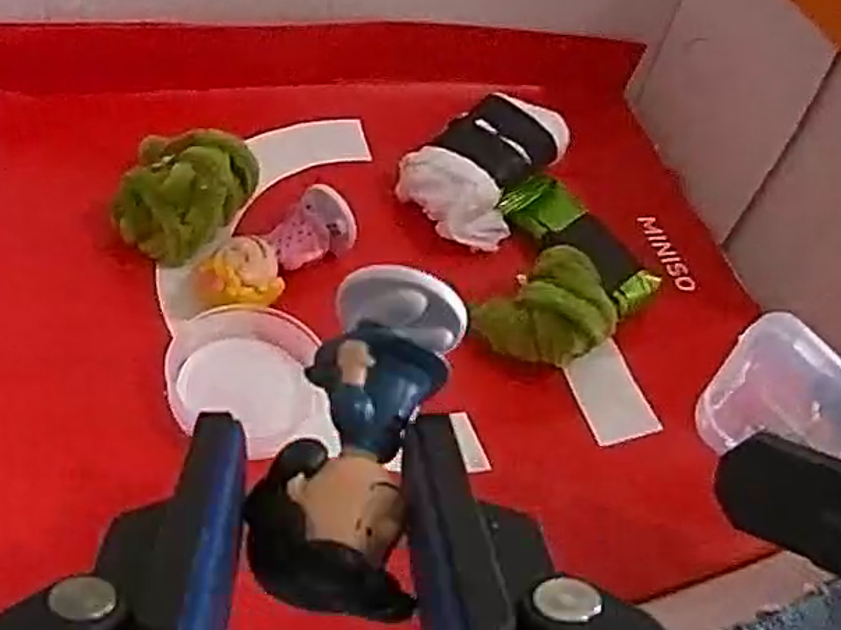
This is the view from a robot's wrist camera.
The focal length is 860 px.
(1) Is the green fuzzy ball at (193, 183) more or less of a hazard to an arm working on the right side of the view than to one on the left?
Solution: Less
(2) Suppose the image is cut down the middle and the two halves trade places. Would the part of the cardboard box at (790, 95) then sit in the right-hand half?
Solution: No
